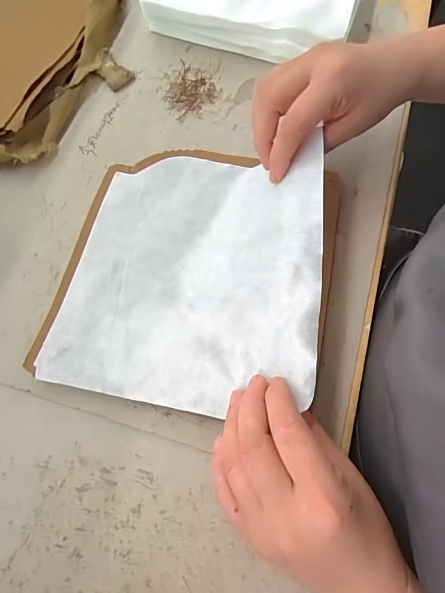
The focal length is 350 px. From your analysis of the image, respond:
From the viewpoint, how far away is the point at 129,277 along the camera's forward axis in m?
0.301

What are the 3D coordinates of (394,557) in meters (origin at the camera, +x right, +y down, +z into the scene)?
(0.096, 0.145, 0.194)

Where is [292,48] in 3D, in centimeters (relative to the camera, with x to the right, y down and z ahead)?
(6.9, -24.7, 34.8)

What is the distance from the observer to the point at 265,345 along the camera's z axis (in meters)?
0.251

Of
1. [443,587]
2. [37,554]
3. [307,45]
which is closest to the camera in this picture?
[443,587]

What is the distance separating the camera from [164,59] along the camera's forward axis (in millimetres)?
375

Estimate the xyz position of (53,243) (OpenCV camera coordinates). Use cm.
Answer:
(-15.0, -4.7, 31.0)

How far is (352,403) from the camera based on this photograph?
26.9 centimetres

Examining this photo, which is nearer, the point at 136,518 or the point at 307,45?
the point at 136,518

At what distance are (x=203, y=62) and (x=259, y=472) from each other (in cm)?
39.5

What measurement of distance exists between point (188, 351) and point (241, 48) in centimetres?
32.3

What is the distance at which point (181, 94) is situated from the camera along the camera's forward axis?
363mm

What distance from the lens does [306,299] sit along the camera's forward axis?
0.801 ft

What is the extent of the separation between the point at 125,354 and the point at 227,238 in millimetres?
128

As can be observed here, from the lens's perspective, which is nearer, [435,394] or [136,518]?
[435,394]

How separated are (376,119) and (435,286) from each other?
158 mm

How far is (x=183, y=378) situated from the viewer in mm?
260

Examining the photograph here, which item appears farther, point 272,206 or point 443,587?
point 272,206

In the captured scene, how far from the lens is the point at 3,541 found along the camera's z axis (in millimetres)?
243

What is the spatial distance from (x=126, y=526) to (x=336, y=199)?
315mm

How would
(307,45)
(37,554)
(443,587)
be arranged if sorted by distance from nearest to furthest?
1. (443,587)
2. (37,554)
3. (307,45)

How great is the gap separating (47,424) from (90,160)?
239mm

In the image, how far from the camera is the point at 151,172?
1.089ft
